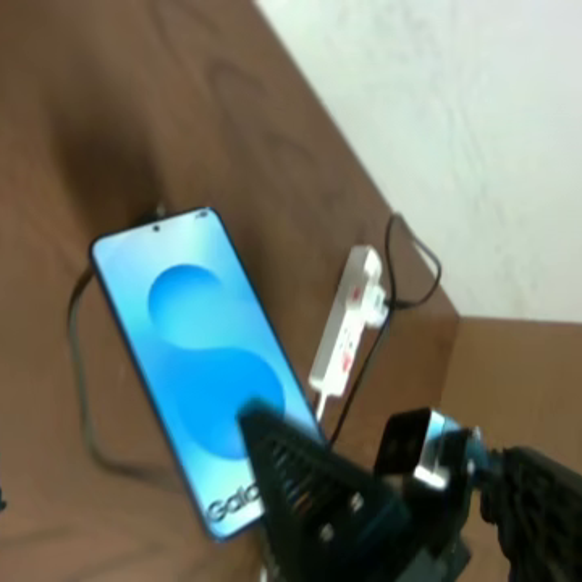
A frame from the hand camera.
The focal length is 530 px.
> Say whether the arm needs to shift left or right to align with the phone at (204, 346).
left
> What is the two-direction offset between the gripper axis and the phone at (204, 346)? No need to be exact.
left by 2 cm; down by 7 cm
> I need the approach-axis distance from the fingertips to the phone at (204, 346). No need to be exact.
15 cm
